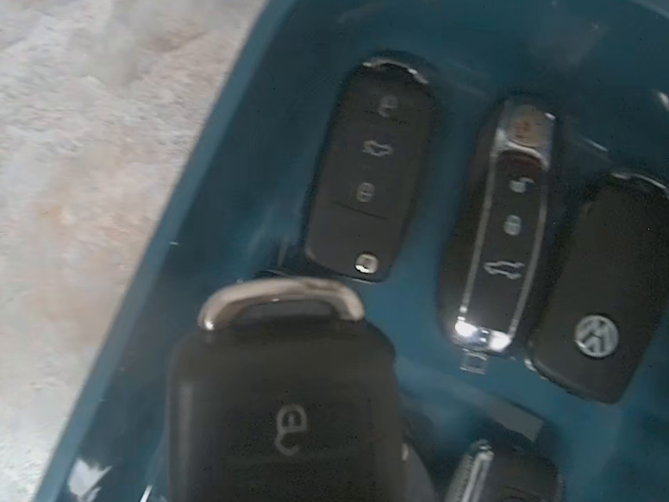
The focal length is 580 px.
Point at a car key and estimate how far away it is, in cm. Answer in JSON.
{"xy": [490, 254], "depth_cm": 18.2}
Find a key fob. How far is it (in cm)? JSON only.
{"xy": [628, 241], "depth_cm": 18.3}
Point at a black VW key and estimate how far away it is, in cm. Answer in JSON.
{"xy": [283, 409], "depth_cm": 8.2}
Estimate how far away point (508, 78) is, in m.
0.20
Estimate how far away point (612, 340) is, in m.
0.18
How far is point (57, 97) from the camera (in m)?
0.22
